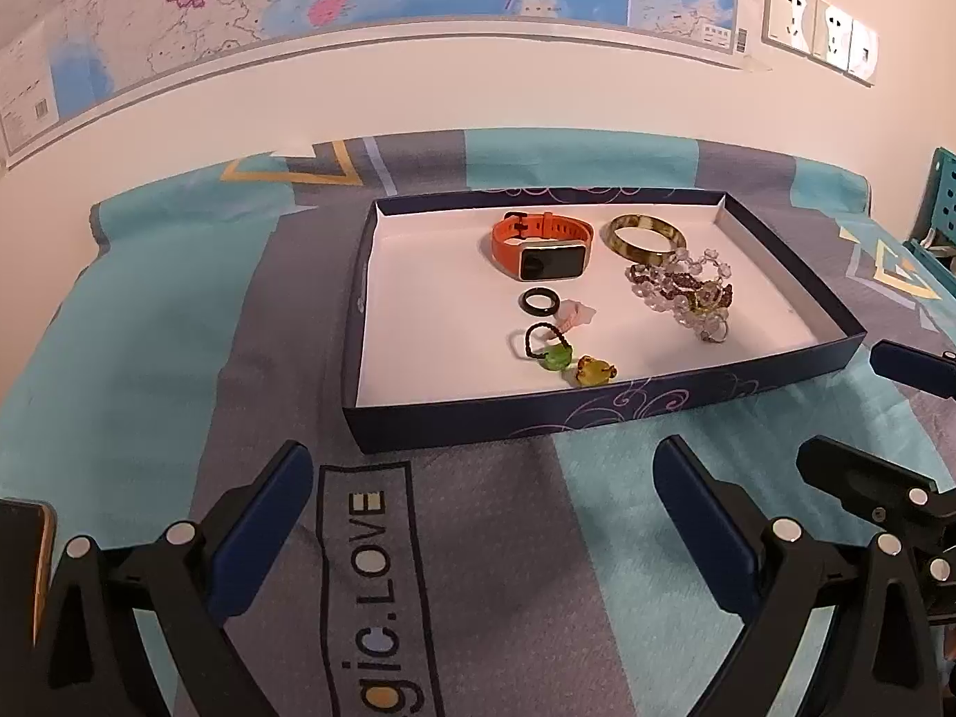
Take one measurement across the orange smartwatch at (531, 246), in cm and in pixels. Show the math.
Real span ≈ 6.2 cm
Endpoints: (491, 246), (590, 246)
Apparent span = 590 - 491 = 99 px
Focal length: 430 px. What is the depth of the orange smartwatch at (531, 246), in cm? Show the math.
Depth = focal length * real span / apparent span = 430 * 6.2 / 99 = 26.9 cm
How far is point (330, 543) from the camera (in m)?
0.14
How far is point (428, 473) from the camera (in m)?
0.17
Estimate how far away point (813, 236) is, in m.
0.33
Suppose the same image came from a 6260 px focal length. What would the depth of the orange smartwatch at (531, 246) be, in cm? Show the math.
Depth = focal length * real span / apparent span = 6260 * 6.2 / 99 = 392.0 cm
